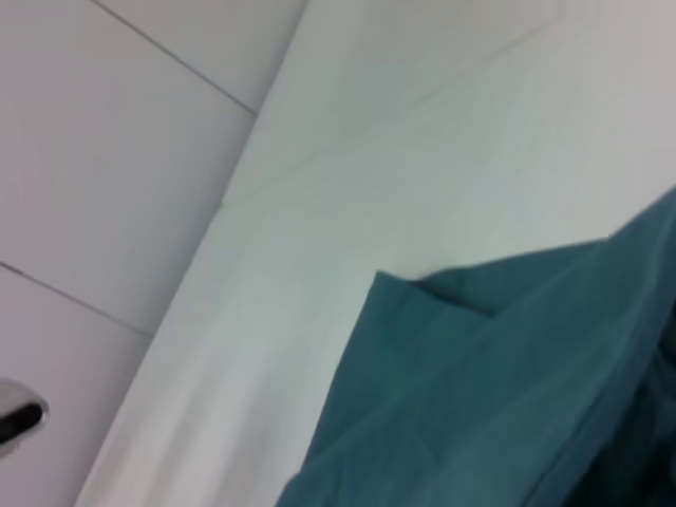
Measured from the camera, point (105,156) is 37 in away.
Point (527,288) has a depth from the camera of 13 in.
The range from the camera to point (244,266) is 29 in.
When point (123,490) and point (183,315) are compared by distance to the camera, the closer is point (123,490).
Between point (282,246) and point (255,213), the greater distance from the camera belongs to point (255,213).
